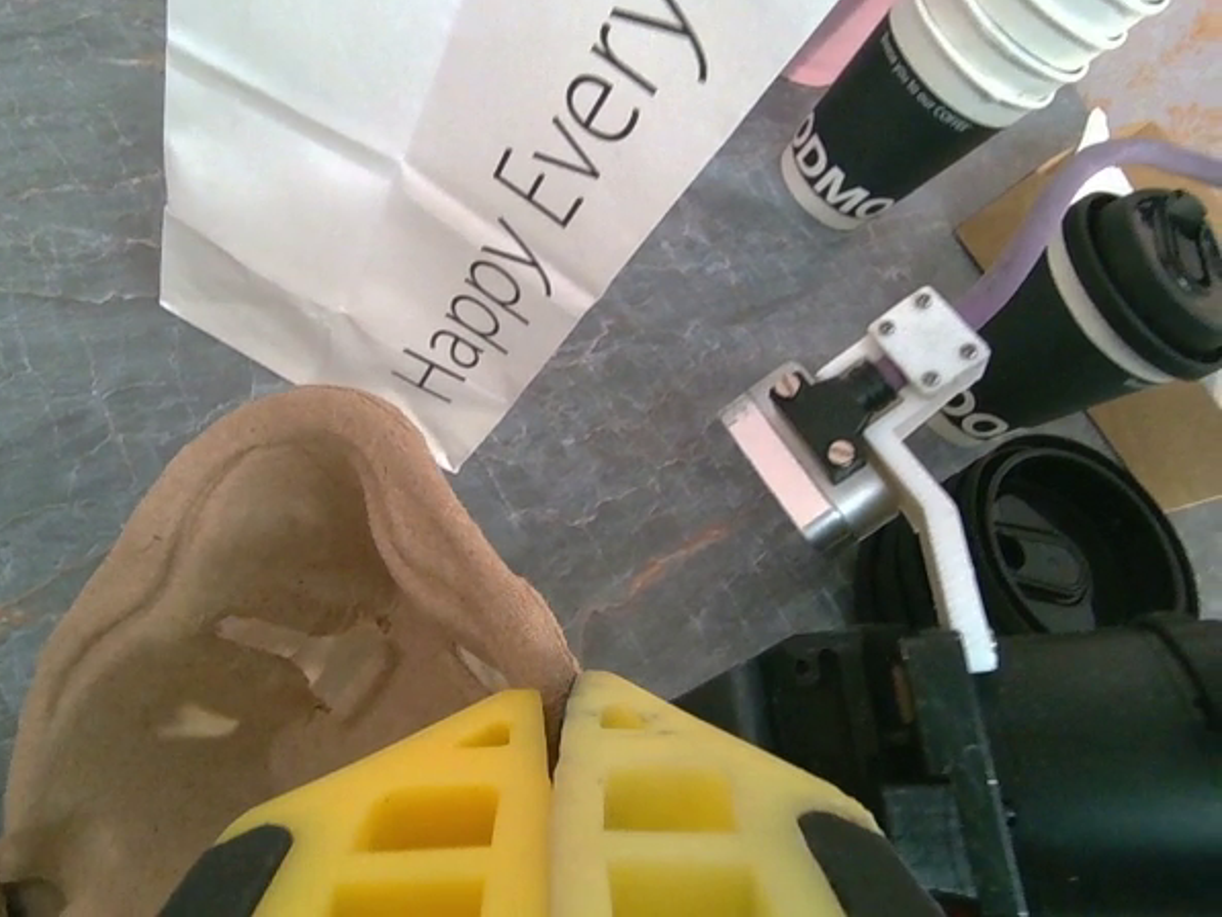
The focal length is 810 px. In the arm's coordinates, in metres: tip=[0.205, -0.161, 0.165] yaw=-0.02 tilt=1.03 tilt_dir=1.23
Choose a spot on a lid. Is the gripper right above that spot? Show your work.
Lid: pixel (1151, 273)
Spot straight below the gripper: (303, 805)
Offset right in the picture ≈ 0.266 m
Offset up in the picture ≈ 0.186 m
Picture right, in the arm's axes = (cos(yaw), sin(yaw)) = (cos(-0.02), sin(-0.02)) = (1.000, -0.020)
Picture up, in the arm's axes = (-sin(yaw), cos(yaw)) = (0.020, 1.000)
Move = offset right * picture right + offset up * picture up = 0.266 * (1.000, -0.020) + 0.186 * (0.020, 1.000) = (0.270, 0.181) m
New position = tip + move = (0.205, -0.161) + (0.270, 0.181) = (0.475, 0.020) m
Distance to move = sqrt(0.270^2 + 0.181^2) = 0.325 m
Lined up (within 0.02 m)? 0.325 >= 0.02, so no
